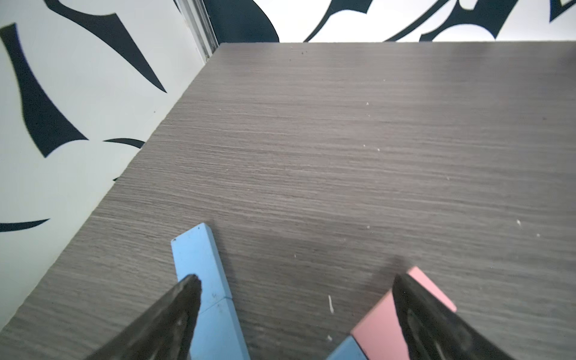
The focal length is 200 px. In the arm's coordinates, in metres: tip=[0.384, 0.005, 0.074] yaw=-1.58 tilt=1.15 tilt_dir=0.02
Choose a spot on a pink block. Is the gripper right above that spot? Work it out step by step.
Pink block: at (376, 333)
Going straight down, the gripper lands at: (299, 306)
Gap right in the picture ≈ 0.047 m
Gap up in the picture ≈ -0.015 m
Picture right, in the arm's axes = (cos(yaw), sin(yaw)) = (cos(-1.58), sin(-1.58)) = (-0.009, -1.000)
Picture up, in the arm's axes = (-sin(yaw), cos(yaw)) = (1.000, -0.009)
Move = gap right × picture right + gap up × picture up = 0.047 × (-0.009, -1.000) + (-0.015) × (1.000, -0.009) = (-0.015, -0.047) m
Goal = tip + move = (0.384, 0.005) + (-0.015, -0.047) = (0.369, -0.042) m
Length of the move = √((-0.015)² + (-0.047)²) = 0.049 m
Lined up (within 0.02 m)? 0.049 ≥ 0.02, so no
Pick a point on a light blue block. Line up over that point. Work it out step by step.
Light blue block: at (195, 251)
Going straight down, the gripper lands at: (299, 306)
Gap right in the picture ≈ -0.078 m
Gap up in the picture ≈ 0.032 m
Picture right, in the arm's axes = (cos(yaw), sin(yaw)) = (cos(-1.58), sin(-1.58)) = (-0.009, -1.000)
Picture up, in the arm's axes = (-sin(yaw), cos(yaw)) = (1.000, -0.009)
Move = gap right × picture right + gap up × picture up = -0.078 × (-0.009, -1.000) + 0.032 × (1.000, -0.009) = (0.033, 0.078) m
Goal = tip + move = (0.384, 0.005) + (0.033, 0.078) = (0.417, 0.083) m
Length of the move = √(0.033² + 0.078²) = 0.085 m
Lined up before moving (within 0.02 m)? 0.085 ≥ 0.02, so no
